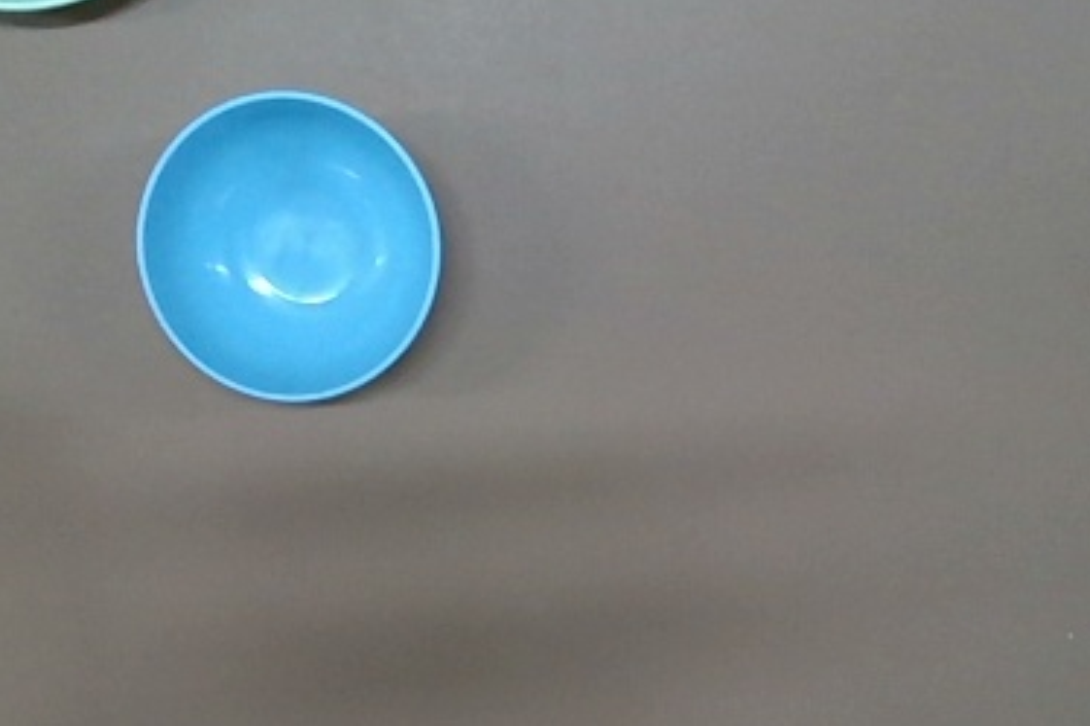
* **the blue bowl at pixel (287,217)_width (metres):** 0.134
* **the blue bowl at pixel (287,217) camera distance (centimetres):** 53.3
